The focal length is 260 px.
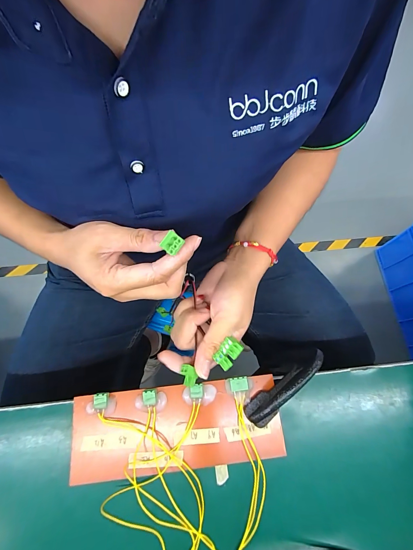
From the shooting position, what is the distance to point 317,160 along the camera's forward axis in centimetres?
34.1

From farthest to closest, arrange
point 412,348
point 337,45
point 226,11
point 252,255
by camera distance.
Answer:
point 412,348
point 252,255
point 337,45
point 226,11

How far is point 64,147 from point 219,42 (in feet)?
0.434

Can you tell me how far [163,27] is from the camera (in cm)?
15.5

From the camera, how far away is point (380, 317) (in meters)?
1.067

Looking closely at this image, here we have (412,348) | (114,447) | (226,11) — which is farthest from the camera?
(412,348)

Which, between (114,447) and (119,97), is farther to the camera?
(114,447)

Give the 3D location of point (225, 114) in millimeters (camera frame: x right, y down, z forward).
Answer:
(15, -124, 201)

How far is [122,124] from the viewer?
189 mm

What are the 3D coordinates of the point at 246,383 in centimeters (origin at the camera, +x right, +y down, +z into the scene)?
(4.0, 10.7, 25.8)

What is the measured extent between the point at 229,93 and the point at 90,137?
109mm

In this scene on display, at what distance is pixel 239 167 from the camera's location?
0.777 ft

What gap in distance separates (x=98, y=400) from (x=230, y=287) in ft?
0.547

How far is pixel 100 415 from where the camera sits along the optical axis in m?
0.248

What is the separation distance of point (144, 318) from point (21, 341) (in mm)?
198

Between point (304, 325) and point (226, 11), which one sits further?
point (304, 325)

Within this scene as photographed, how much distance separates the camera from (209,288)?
305 millimetres

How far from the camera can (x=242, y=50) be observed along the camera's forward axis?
175 millimetres

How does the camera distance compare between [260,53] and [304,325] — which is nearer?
[260,53]

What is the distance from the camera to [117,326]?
452 mm

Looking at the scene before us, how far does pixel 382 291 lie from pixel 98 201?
47.08 inches

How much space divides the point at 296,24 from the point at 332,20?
28mm

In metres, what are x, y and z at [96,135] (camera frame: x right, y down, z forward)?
(-0.083, -0.105, 0.196)
